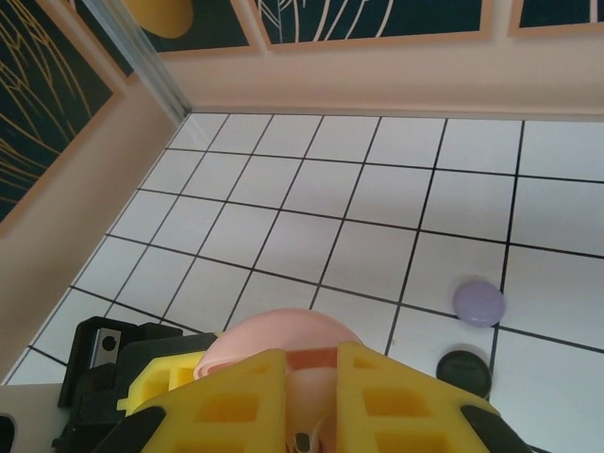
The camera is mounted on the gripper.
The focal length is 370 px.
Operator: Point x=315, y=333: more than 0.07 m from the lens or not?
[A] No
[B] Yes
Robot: [B]
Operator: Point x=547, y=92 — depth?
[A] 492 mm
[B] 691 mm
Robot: [A]
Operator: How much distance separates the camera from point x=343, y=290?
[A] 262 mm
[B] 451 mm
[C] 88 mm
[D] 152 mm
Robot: [B]
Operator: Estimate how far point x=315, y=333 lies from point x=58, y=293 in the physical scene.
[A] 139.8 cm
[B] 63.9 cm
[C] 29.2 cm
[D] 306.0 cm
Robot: [B]
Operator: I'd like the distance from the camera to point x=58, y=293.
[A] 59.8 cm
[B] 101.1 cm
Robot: [A]
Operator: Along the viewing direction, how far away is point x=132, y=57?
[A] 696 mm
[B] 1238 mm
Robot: [A]
